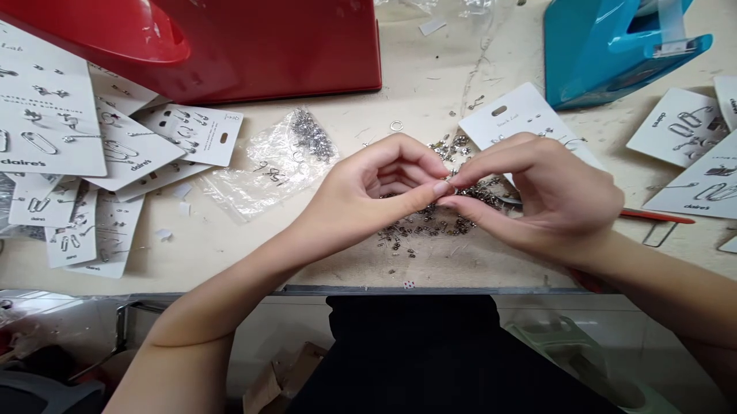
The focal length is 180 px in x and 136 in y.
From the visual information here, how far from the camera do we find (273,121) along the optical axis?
0.604ft

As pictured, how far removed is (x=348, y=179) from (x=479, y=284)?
0.208 m

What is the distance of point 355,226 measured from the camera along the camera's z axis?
10.4 cm

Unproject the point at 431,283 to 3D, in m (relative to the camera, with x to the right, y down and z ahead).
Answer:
(0.064, 0.113, 0.200)

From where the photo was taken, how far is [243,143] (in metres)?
0.188

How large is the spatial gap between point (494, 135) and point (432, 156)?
0.339 feet

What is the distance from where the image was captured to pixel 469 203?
4.45 inches

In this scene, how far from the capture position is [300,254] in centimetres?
11.1

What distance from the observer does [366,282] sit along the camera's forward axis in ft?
0.670

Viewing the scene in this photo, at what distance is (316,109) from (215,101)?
0.098 metres

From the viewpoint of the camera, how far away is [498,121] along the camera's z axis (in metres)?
0.161

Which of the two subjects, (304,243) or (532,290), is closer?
(304,243)

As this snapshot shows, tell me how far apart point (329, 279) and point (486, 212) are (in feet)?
0.610

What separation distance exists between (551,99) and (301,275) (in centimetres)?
33.5

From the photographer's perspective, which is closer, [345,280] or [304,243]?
[304,243]

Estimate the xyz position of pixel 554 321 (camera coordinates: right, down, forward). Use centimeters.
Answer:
(116.4, 98.1, 116.3)

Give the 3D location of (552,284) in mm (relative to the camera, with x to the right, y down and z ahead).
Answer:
(189, 110, 191)

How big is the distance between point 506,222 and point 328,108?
20.2 cm

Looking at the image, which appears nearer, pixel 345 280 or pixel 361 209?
pixel 361 209

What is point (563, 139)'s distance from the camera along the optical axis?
6.26 inches

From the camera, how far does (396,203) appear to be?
0.107m
